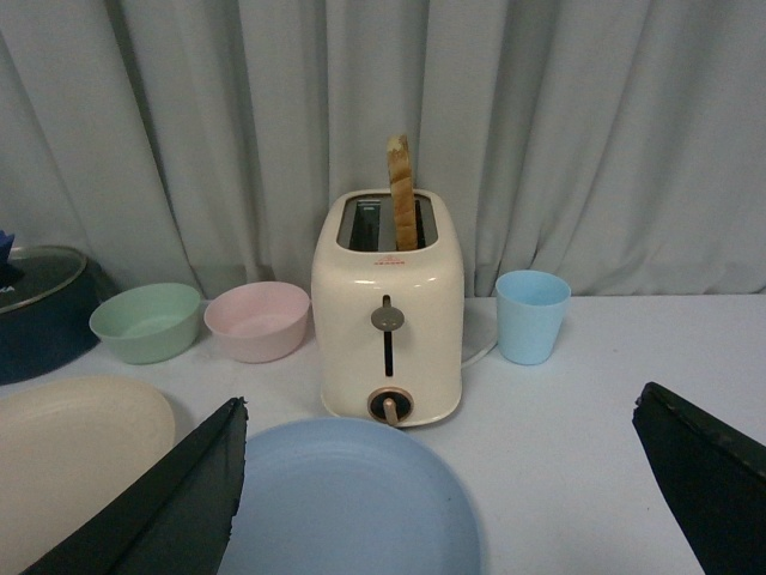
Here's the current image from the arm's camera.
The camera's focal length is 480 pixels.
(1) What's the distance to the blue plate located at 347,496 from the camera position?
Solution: approx. 14.6 inches
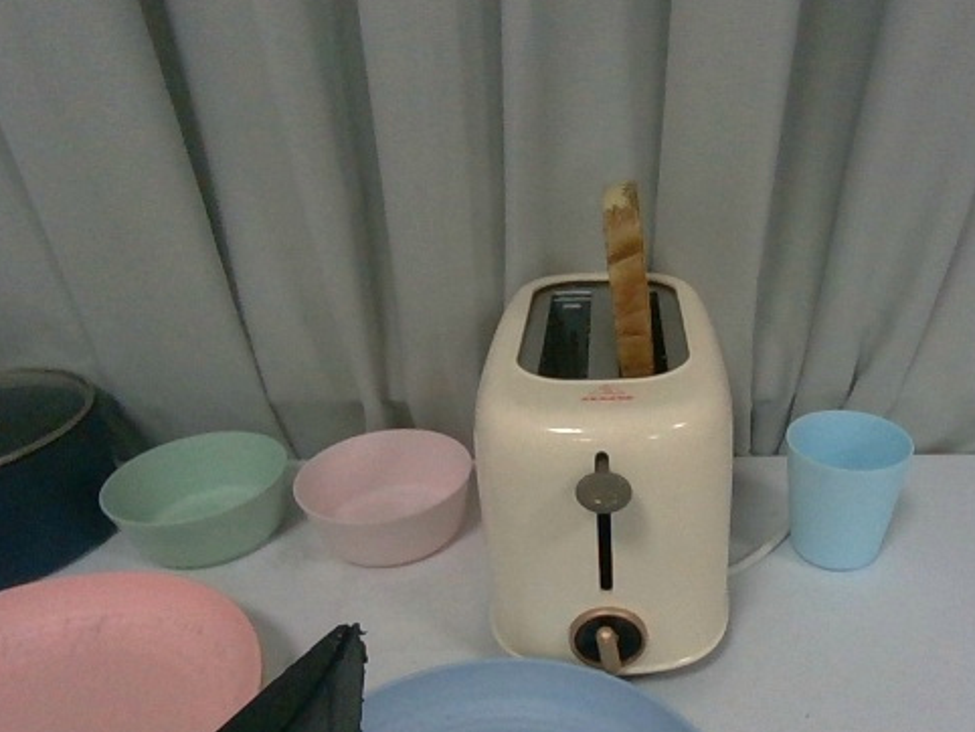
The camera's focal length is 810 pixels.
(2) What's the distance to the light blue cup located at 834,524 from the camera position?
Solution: approx. 19.2 inches
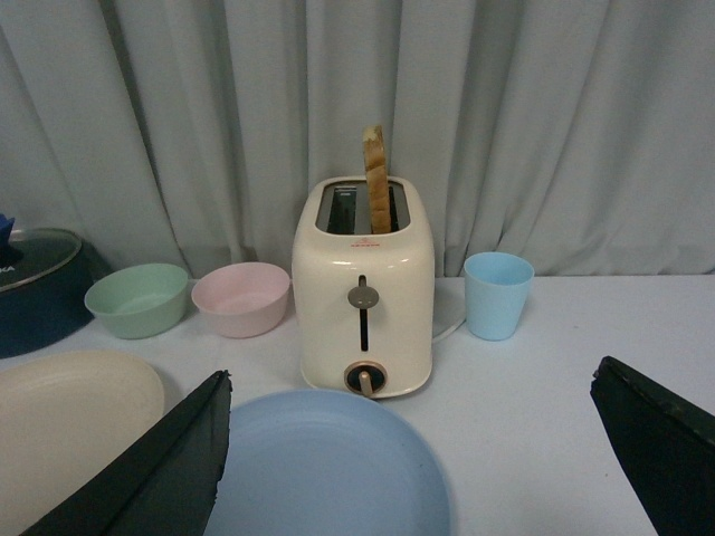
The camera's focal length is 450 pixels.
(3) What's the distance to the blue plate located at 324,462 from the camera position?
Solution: approx. 14.5 inches
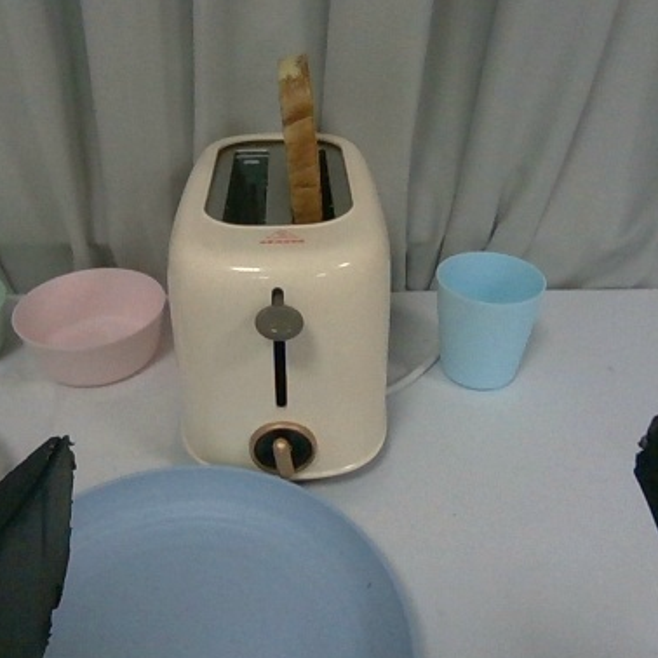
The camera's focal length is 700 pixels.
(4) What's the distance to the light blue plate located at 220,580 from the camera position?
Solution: approx. 14.5 inches
